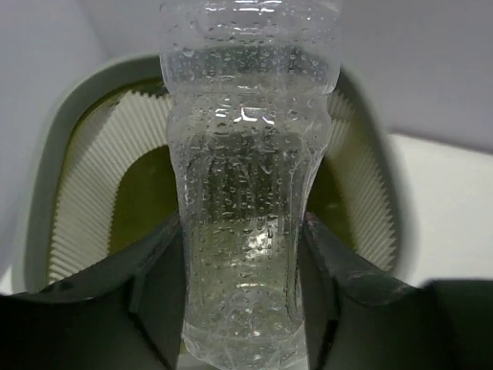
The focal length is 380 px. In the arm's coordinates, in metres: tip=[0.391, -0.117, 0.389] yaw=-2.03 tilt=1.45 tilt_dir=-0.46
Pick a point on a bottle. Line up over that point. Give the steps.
Bottle: pixel (251, 10)
Where the gripper would land: (246, 219)
Offset right in the picture: about 0.002 m
Offset up in the picture: about 0.048 m
Picture right, in the arm's axes = (cos(yaw), sin(yaw)) = (cos(-2.03), sin(-2.03)) = (-0.443, -0.896)
Picture up, in the arm's axes = (-sin(yaw), cos(yaw)) = (0.896, -0.443)
Move = offset right * picture right + offset up * picture up = 0.002 * (-0.443, -0.896) + 0.048 * (0.896, -0.443) = (0.042, -0.023) m
New position = tip + move = (0.391, -0.117) + (0.042, -0.023) = (0.433, -0.140) m
Distance to move = sqrt(0.042^2 + (-0.023)^2) = 0.048 m
Lined up before moving (within 0.02 m)? 0.048 >= 0.02, so no
